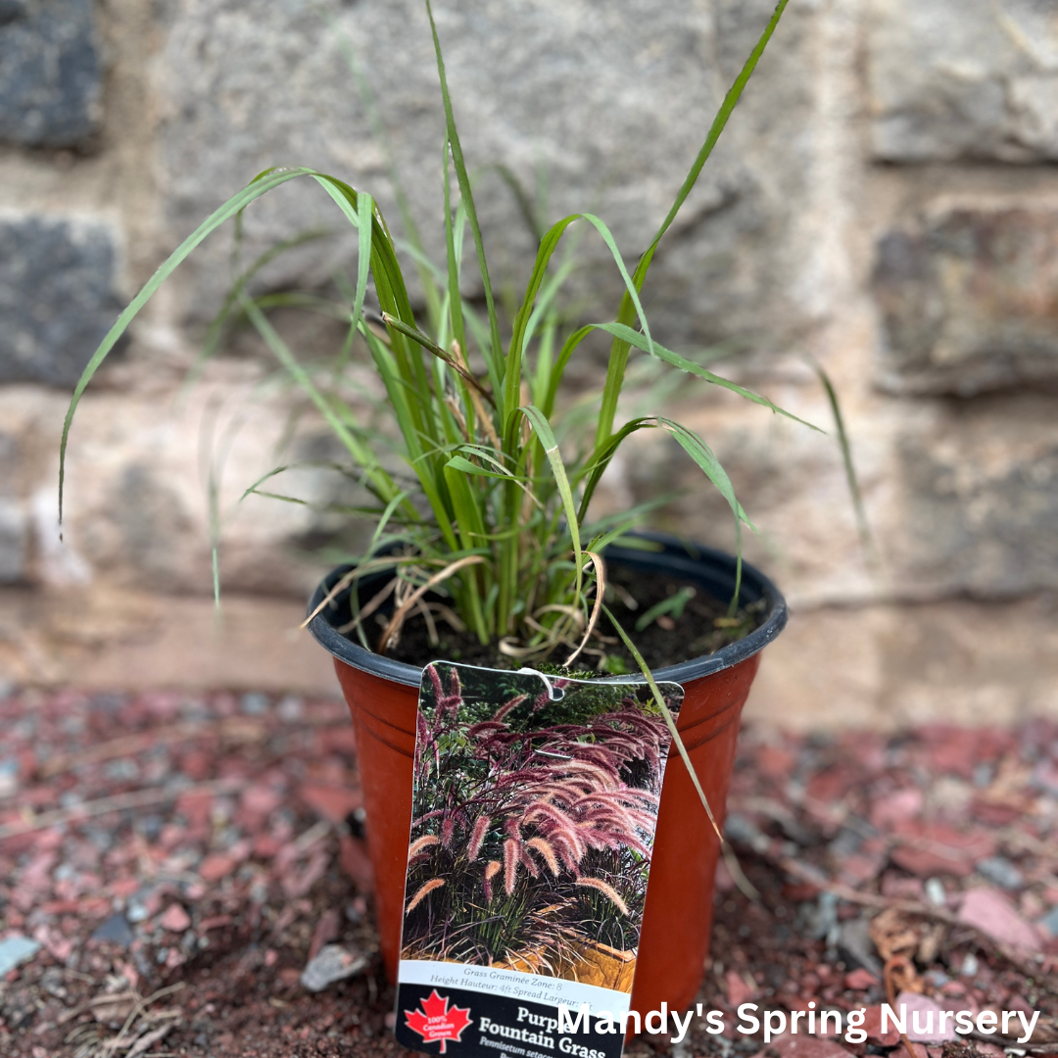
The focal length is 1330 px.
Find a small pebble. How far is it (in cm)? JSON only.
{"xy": [332, 967], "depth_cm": 50.1}
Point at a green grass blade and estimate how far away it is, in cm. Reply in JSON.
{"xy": [151, 290], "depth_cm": 39.1}
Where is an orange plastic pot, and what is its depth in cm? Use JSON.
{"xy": [678, 809], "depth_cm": 45.3}
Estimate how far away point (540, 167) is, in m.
0.600
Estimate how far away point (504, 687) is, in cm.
42.4
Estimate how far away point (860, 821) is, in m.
0.607
